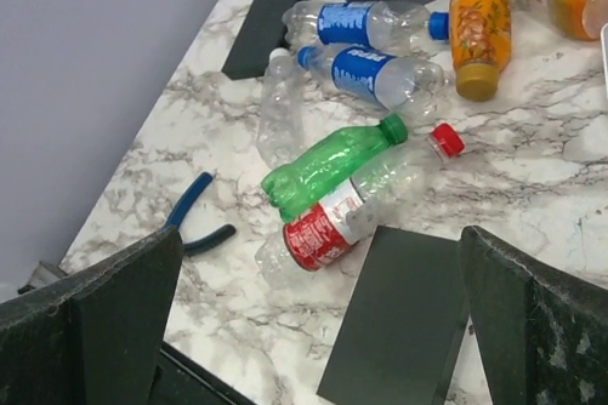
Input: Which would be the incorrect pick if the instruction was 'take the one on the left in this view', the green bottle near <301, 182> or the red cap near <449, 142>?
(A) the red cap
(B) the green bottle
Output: (A)
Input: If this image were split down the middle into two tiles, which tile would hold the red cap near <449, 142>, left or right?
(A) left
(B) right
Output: (B)
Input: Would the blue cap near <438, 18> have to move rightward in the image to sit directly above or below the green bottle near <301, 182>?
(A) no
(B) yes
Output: (A)
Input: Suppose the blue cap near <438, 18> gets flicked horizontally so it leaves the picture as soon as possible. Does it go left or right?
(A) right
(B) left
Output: (A)
